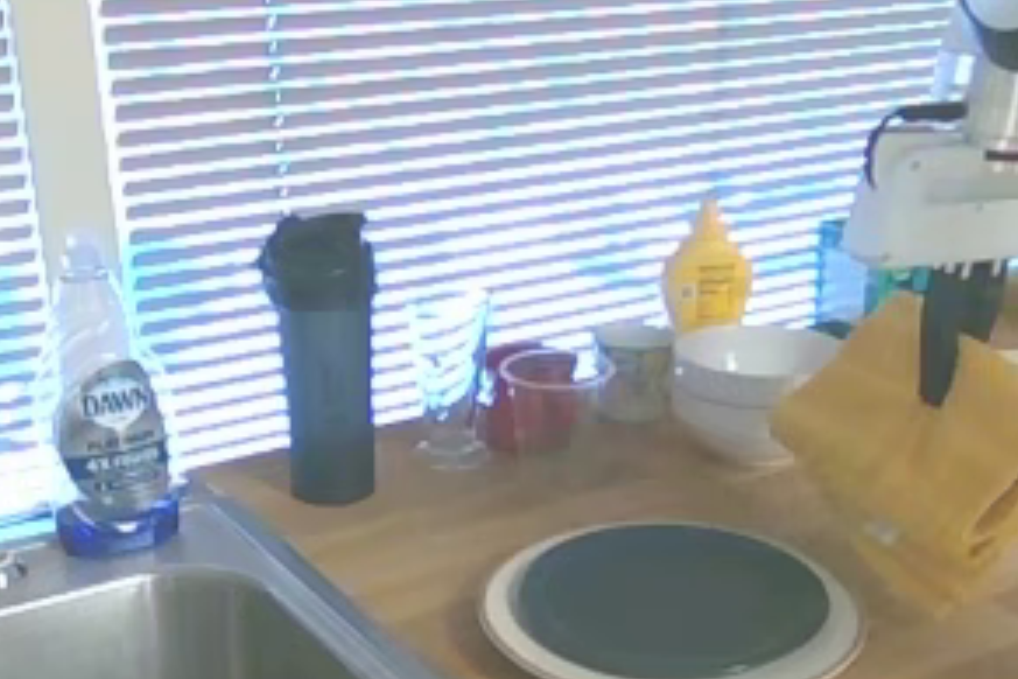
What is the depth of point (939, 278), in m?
0.900
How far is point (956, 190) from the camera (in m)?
0.855
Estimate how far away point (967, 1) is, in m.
0.727
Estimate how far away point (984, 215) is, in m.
0.870
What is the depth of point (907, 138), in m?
0.837
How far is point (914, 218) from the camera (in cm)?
84.6
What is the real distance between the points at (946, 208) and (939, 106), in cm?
6.1
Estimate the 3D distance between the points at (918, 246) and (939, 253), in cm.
2.0
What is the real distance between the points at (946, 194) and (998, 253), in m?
0.068
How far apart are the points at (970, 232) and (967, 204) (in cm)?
1.9
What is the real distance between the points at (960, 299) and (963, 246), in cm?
4.0
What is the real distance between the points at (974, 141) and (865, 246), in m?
0.091
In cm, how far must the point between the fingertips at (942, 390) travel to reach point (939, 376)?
1.5
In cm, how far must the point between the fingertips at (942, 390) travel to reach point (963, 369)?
2.1
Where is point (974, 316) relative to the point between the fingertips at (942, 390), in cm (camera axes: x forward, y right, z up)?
-3.0, 0.9, 4.5
